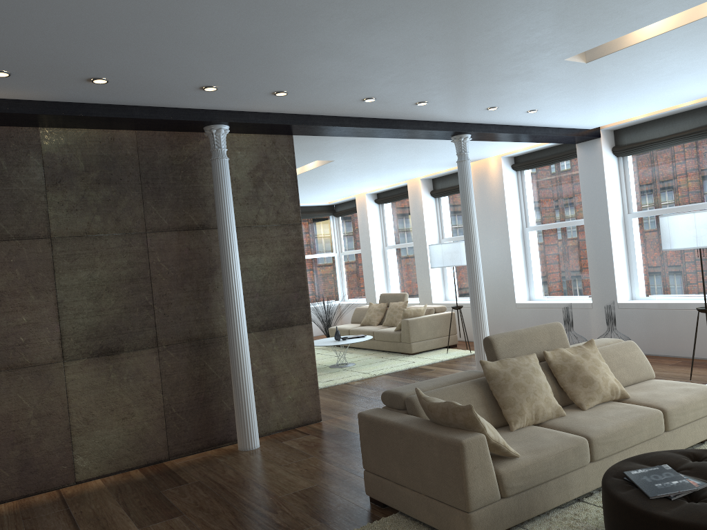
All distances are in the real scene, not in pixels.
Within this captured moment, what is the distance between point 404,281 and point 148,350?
7845mm

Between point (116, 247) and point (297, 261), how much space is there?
173 centimetres

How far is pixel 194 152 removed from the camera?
561 centimetres

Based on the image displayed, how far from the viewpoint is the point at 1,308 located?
4.73 meters

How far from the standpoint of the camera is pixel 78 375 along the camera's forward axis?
5.00m

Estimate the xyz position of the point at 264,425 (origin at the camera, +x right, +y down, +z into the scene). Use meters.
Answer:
(-0.85, 1.53, 5.84)

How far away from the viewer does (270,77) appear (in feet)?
15.0

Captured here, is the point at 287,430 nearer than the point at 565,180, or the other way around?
the point at 287,430

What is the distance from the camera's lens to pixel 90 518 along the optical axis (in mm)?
4182

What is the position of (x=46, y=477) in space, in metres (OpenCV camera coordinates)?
(-2.42, 1.68, 4.84)

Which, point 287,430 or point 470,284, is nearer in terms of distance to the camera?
point 287,430

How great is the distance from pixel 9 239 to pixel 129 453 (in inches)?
78.7

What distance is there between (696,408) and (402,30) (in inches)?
129

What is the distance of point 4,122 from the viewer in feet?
15.3

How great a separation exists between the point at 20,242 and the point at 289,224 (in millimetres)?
2373

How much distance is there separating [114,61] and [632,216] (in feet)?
22.5

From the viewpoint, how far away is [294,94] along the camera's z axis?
5065 millimetres

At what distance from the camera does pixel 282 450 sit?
5.30 meters

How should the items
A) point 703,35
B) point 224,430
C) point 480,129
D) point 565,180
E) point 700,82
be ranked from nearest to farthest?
point 703,35 < point 224,430 < point 700,82 < point 480,129 < point 565,180

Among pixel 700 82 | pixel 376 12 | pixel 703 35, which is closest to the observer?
pixel 376 12

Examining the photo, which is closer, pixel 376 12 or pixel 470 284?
pixel 376 12

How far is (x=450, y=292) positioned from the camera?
37.6ft

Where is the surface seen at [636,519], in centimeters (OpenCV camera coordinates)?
(124, 111, 268)
